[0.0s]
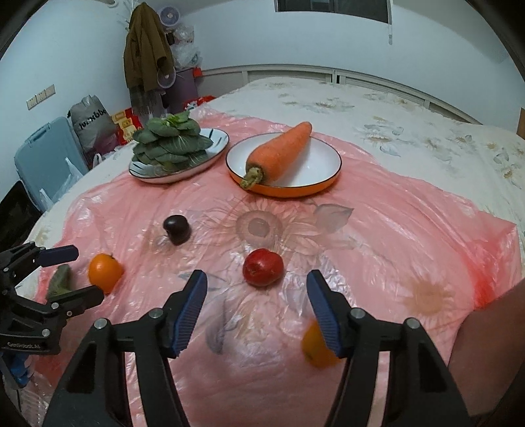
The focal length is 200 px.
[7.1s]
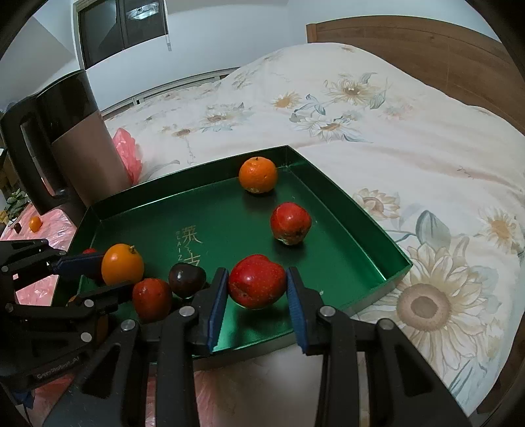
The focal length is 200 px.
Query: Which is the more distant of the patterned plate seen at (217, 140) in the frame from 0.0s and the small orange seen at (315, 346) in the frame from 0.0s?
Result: the patterned plate
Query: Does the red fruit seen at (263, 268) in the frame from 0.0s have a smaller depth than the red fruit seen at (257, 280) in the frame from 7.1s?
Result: nope
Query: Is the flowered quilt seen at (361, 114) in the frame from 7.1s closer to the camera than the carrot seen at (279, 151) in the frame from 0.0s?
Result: nope
